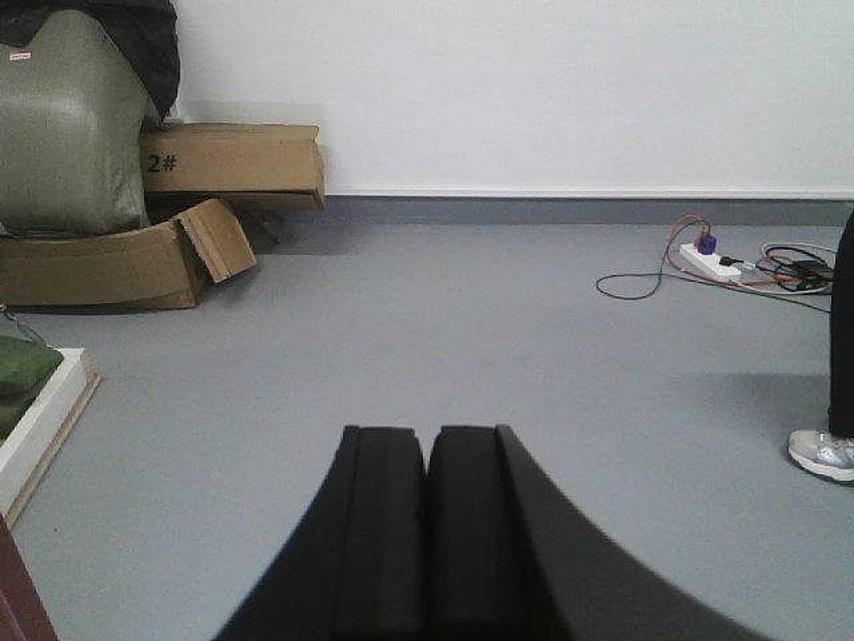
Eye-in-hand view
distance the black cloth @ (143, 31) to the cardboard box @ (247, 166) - 0.440 m
